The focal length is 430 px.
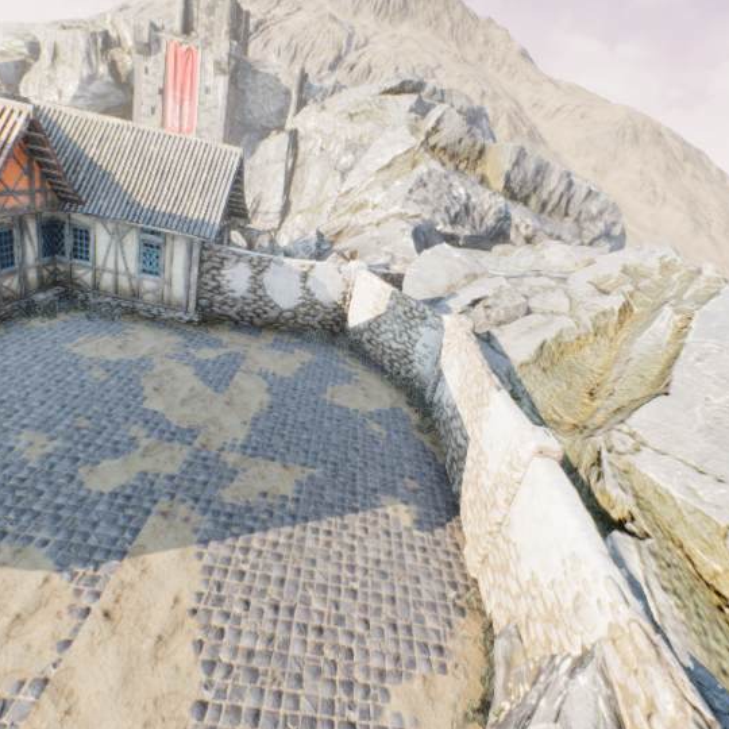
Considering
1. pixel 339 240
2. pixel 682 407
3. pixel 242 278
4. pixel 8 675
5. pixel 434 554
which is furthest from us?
pixel 339 240

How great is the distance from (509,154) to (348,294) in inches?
879

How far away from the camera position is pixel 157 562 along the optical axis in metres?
7.52

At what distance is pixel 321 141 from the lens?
140 ft

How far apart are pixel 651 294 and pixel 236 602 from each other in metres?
17.8

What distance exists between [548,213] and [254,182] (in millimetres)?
29176

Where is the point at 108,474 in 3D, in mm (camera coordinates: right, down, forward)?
(-5268, 2241, 8953)

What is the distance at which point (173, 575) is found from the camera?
738 centimetres

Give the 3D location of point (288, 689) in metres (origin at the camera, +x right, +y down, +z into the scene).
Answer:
(-1.08, 4.55, 6.31)

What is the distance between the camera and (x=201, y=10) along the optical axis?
4255cm

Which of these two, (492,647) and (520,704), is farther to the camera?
(492,647)

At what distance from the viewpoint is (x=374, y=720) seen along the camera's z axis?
20.4ft

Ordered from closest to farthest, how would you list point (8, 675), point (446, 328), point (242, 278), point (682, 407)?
point (8, 675)
point (682, 407)
point (446, 328)
point (242, 278)

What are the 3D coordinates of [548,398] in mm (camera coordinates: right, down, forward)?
(5157, 932, 12234)

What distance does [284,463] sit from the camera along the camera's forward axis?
10497 mm

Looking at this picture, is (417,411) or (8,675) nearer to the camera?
(8,675)

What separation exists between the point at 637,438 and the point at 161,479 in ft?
32.9

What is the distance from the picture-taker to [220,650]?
6.54m

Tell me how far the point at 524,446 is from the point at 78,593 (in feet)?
24.6

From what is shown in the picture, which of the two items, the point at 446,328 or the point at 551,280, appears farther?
the point at 551,280

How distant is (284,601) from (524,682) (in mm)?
3771

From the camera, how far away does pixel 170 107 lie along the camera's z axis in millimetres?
41590

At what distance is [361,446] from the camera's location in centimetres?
1185
